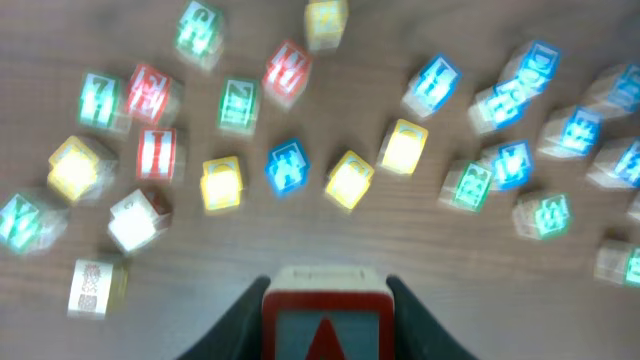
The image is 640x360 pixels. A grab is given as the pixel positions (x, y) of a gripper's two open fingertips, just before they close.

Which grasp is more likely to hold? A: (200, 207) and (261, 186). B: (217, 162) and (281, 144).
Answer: A

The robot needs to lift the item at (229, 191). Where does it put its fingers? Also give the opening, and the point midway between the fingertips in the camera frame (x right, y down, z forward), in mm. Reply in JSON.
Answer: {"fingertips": [[197, 189], [255, 172]], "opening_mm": 55, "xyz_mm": [-88, 1, 299]}

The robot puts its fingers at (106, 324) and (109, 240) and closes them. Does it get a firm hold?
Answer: Yes

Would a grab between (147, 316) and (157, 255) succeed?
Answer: No

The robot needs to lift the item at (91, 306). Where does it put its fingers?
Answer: [[63, 288], [145, 269]]

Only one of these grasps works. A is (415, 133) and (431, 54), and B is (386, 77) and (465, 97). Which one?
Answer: B

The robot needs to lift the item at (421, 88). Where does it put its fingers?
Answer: [[403, 73], [448, 107]]

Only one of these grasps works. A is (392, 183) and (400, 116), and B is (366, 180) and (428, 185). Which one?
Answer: A

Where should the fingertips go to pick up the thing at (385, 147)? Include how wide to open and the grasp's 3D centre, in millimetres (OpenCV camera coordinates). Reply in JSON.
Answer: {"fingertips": [[372, 137], [422, 158]], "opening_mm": 52, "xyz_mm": [72, -31, 311]}

